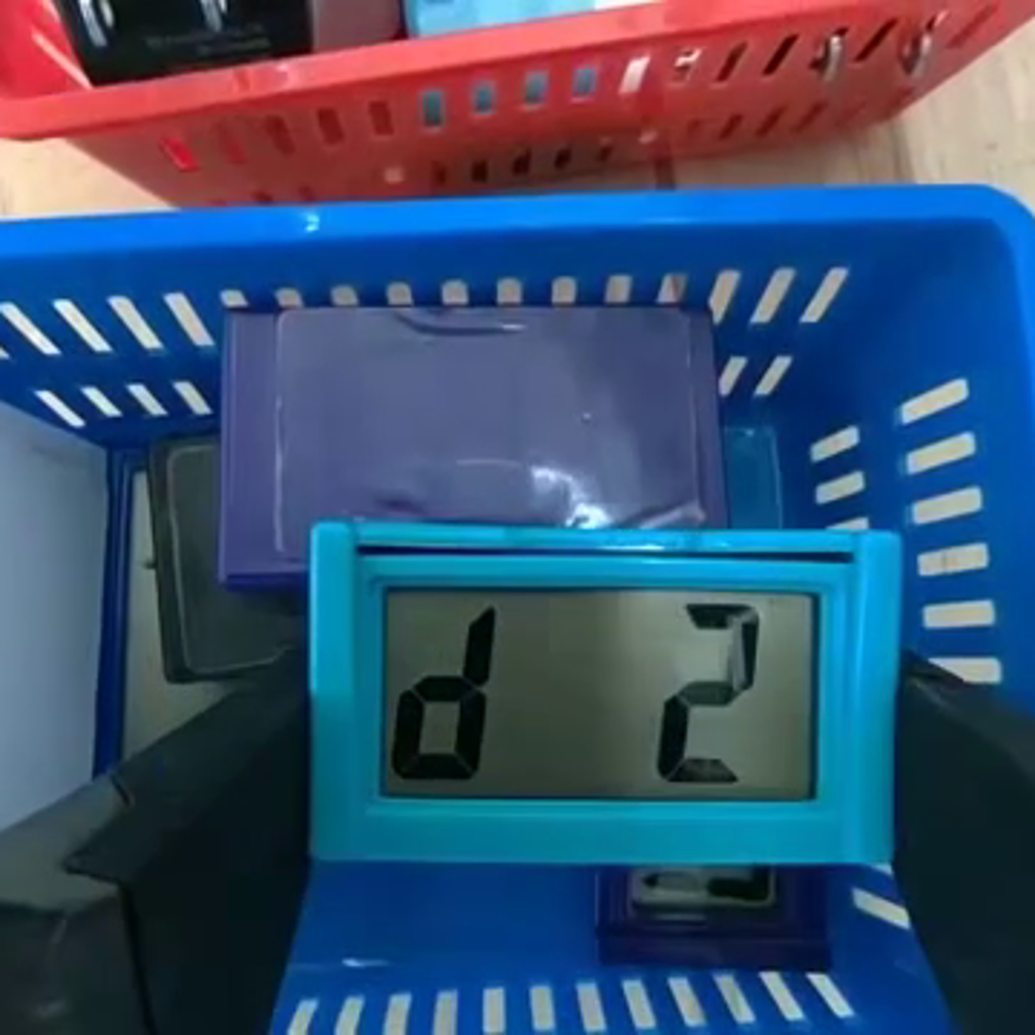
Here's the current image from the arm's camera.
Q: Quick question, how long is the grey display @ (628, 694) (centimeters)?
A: approximately 4.3 cm
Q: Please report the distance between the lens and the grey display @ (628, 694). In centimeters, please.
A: approximately 9.3 cm
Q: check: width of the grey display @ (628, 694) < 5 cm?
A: yes
